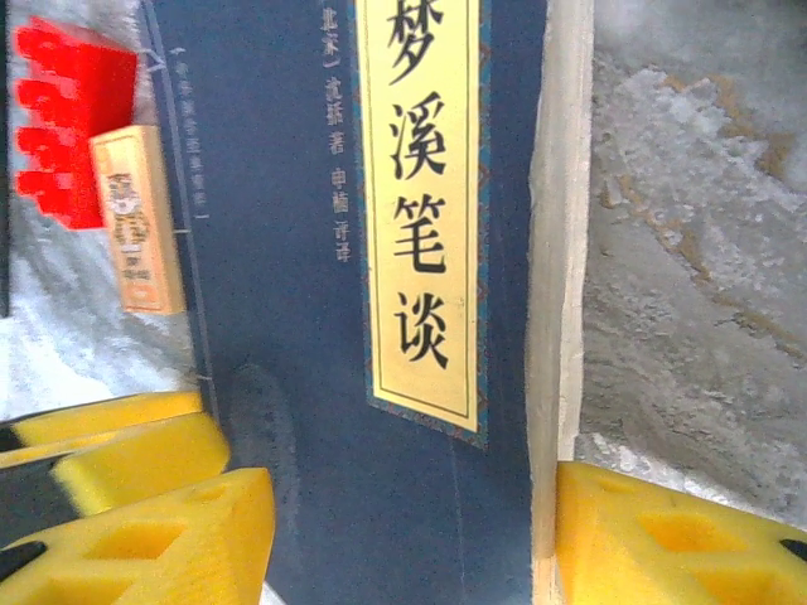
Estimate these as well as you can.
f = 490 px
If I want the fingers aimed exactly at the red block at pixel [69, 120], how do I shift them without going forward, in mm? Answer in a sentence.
Correction is 112 millimeters to the left and 58 millimeters up.
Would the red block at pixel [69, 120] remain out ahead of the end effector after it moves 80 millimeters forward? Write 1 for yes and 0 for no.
1
